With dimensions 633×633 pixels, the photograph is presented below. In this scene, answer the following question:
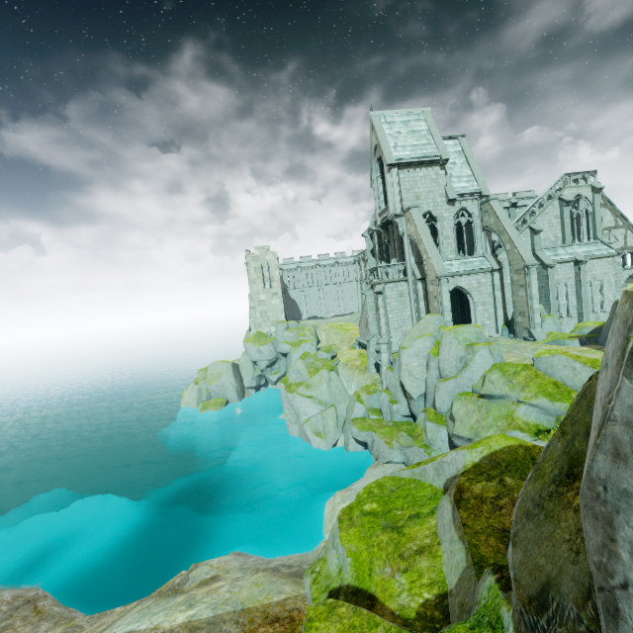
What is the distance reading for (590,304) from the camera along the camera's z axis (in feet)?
95.1

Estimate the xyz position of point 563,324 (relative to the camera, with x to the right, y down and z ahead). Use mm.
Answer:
(22489, 766, 28844)

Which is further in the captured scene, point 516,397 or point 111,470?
point 111,470

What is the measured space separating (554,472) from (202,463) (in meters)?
39.3

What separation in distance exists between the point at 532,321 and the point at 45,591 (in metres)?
33.4

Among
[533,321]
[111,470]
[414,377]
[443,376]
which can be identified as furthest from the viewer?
[111,470]

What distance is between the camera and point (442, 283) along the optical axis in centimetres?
2262

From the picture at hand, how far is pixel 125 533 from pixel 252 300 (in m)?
33.0

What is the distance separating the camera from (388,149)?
2669 centimetres

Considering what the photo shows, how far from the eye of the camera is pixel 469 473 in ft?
17.7

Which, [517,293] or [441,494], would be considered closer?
[441,494]

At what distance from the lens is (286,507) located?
22281 mm

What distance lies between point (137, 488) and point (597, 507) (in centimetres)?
4101

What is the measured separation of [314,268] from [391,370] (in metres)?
40.6

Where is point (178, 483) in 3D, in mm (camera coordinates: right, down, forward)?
(-13173, 15912, 30219)

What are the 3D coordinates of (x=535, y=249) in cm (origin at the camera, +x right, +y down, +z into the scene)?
(2000, -609, 2889)

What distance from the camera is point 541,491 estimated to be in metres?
2.65

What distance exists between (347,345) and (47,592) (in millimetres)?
30999

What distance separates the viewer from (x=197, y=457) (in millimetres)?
37156

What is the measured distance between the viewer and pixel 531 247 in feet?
95.9

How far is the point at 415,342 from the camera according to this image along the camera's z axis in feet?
72.7

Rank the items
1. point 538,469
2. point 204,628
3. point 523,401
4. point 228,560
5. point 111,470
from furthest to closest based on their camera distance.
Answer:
point 111,470
point 228,560
point 523,401
point 204,628
point 538,469

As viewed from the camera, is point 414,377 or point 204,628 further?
point 414,377
